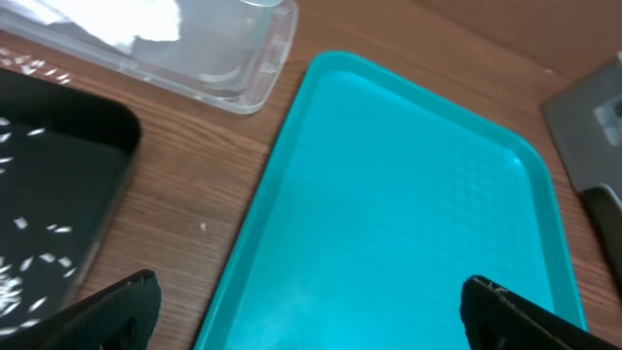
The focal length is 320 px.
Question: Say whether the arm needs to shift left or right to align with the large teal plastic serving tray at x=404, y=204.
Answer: I'd say right.

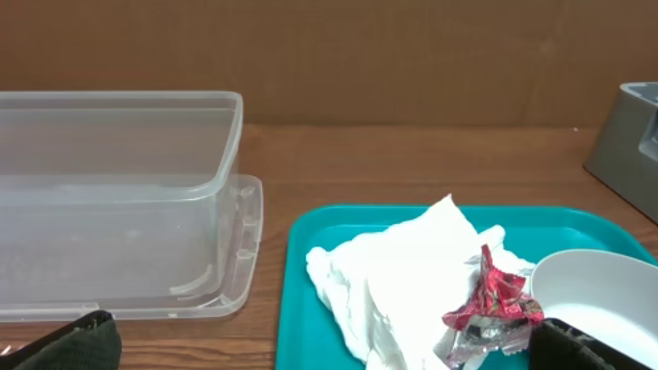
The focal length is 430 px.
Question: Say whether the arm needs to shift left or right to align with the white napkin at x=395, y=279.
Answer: I'd say right.

